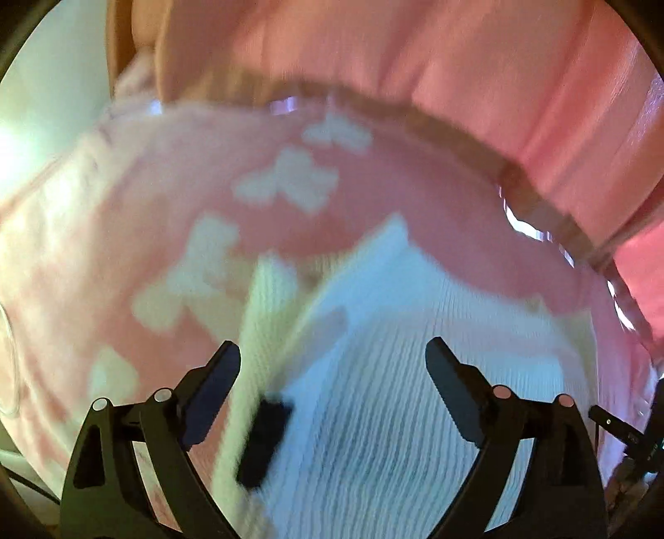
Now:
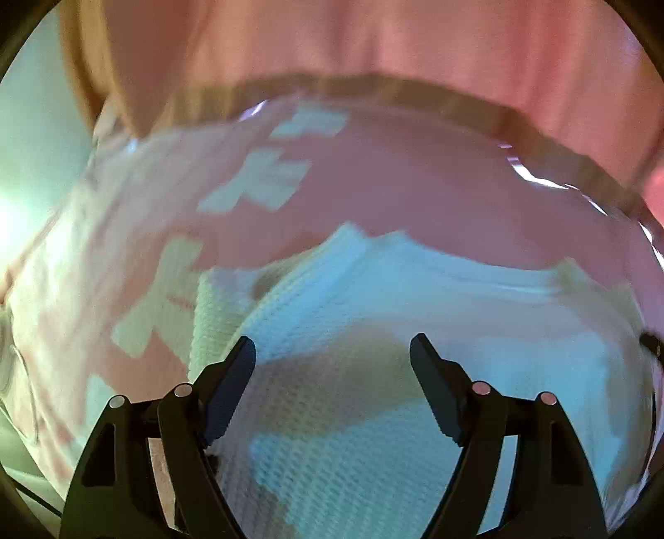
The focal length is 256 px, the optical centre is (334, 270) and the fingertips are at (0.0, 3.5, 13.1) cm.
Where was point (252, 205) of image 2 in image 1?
[287, 203]
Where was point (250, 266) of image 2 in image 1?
[298, 258]
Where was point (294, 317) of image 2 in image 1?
[333, 310]
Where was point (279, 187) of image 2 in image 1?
[312, 190]
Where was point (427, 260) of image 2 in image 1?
[435, 276]
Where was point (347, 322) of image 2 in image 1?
[372, 320]
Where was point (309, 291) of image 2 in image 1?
[349, 287]
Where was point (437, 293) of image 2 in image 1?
[442, 303]
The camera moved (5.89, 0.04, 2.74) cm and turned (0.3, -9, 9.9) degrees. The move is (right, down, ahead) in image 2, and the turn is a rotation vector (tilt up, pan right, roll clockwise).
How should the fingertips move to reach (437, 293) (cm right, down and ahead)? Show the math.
In image 1: (442, 303)
Lens distortion: small
Without the rotation = (442, 303) rotated by (-0.3, 9, -9.9) degrees = (498, 283)
Disparity in x = 498 - 437 = 61 px
Pixels from centre = 498 - 334 = 164 px
Depth = (focal length · move right - pixels from centre · move ahead) / disparity = (256 · 5.89 - 164 · 2.74) / 61 = (1507.84 - 449.36) / 61 = 1058.48 / 61 = 17.4 cm
Right of the camera ≈ 7.5 cm
Down from the camera ≈ 1.6 cm
From the fingertips = (right, down, depth) - fingertips = (7.5, 1.6, 17.4) - (0.0, 3.5, 13.1) = (7.5, -1.9, 4.3) cm
Is that point where the fingertips would close? no
